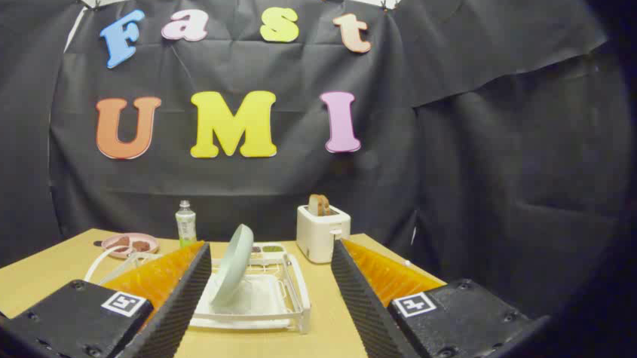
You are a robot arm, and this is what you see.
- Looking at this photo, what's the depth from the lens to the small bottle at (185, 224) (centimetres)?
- Roughly 63.0 cm
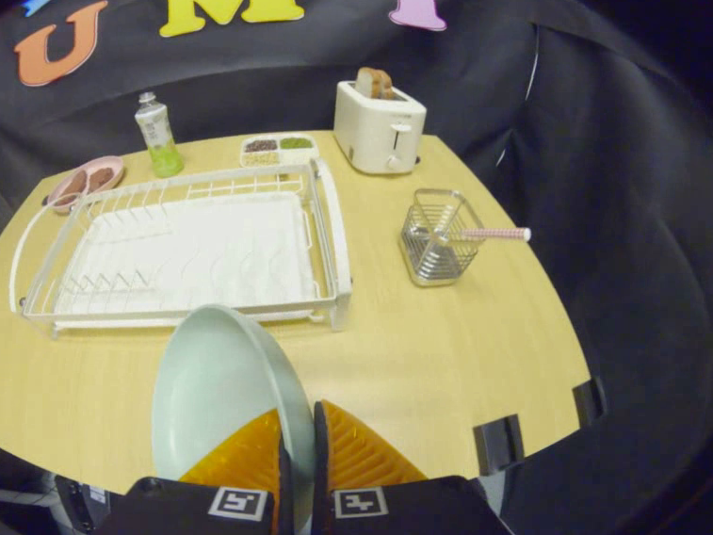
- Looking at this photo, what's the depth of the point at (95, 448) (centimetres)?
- Roughly 16.8 cm
